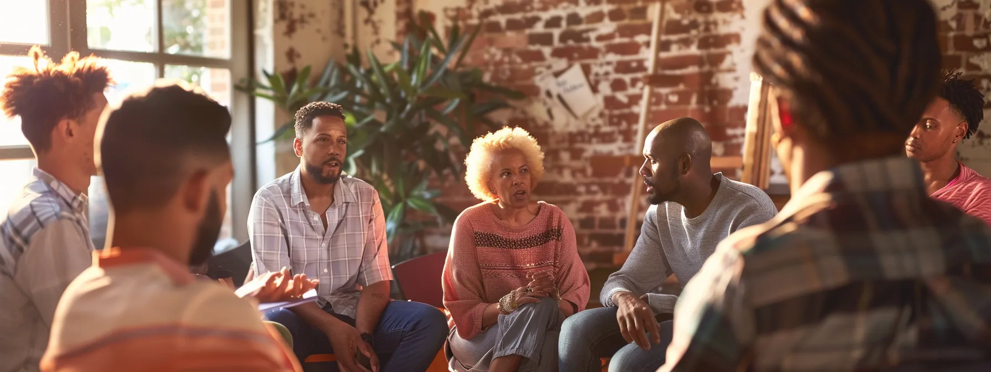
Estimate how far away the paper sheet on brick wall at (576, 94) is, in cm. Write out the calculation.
Endpoints: (563, 72), (591, 111)
Actual span ≈ 25.5 cm
Span in the image = sqrt((591 - 563)^2 + (111 - 72)^2) = 48 px
Focal length ≈ 790 px
Distance = focal length * actual span / span in the image = 790 * 25.5 / 48 = 419.7 cm
